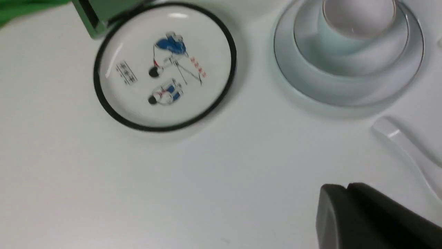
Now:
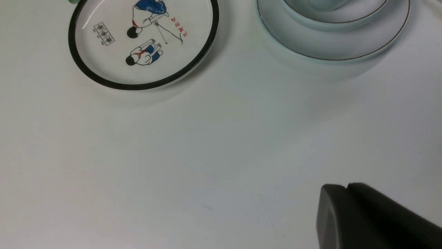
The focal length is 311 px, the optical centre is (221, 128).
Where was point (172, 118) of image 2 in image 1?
[192, 158]
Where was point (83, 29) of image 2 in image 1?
[106, 68]
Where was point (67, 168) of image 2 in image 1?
[97, 205]
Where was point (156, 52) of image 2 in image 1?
[177, 92]
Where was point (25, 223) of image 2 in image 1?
out of view
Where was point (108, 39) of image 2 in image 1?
[131, 78]
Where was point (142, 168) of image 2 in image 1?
[165, 207]
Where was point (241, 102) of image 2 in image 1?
[257, 144]
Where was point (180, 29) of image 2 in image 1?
[199, 69]
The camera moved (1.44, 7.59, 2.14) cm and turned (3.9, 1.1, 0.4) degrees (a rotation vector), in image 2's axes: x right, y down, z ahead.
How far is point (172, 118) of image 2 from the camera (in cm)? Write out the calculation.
Match in image 1: (192, 158)
Lens distortion: small
Without the rotation = (192, 158) rotated by (-3.9, -1.1, -0.4) degrees = (186, 180)
Shift in y = 180 - 118 = 62 px
Pixels from centre = 180 - 128 = 52 px
Depth = (focal length * move down - pixels from centre * move ahead) / shift = (311 * 7.59 - 52 * 2.14) / 62 = (2360.49 - 111.28) / 62 = 2249.21 / 62 = 36.3 cm
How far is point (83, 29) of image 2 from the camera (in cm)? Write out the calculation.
Match in image 1: (106, 68)
Lens distortion: small
Without the rotation = (106, 68) rotated by (-3.9, -1.1, -0.4) degrees = (100, 90)
Shift in y = 90 - 29 = 61 px
Pixels from centre = 90 - 128 = -38 px
Depth = (focal length * move down - pixels from centre * move ahead) / shift = (311 * 7.59 - (-38) * 2.14) / 61 = (2360.49 - (-81.32)) / 61 = 2441.81 / 61 = 40.0 cm
